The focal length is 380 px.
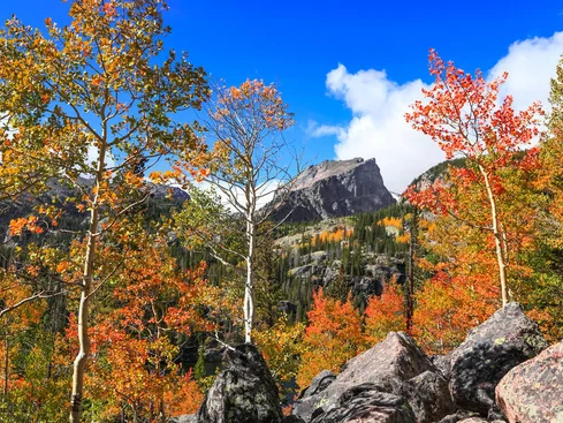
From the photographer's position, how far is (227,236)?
1669 centimetres

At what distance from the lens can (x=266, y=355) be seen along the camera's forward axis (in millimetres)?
16003

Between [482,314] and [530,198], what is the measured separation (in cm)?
711

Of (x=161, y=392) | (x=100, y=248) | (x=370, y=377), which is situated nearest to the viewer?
(x=100, y=248)

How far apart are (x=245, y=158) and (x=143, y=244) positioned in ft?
24.8

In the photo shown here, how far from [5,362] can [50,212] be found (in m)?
34.3

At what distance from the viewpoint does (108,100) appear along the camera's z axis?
30.6ft

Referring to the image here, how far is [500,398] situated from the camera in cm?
830

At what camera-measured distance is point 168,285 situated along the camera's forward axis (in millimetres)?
18862

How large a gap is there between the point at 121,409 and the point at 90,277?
1861cm

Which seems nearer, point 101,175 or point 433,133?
point 101,175

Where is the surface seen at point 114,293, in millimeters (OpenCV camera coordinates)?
(-8386, 4101, 18761)

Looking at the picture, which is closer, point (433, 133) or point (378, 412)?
point (378, 412)

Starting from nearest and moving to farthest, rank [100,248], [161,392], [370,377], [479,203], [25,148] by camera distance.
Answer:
[25,148], [100,248], [370,377], [161,392], [479,203]

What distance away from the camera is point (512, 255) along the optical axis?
22.3m

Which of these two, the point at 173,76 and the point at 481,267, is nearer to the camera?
the point at 173,76

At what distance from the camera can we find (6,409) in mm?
22798

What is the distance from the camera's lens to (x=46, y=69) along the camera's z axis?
8.22m

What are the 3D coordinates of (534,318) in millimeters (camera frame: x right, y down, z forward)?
(12973, 5507, 20402)

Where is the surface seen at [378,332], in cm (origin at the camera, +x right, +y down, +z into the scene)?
(1023, 1289, 4139)

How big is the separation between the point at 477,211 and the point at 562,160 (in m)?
7.26

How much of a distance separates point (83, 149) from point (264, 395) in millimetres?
7952

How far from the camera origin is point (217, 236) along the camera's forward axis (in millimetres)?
16791
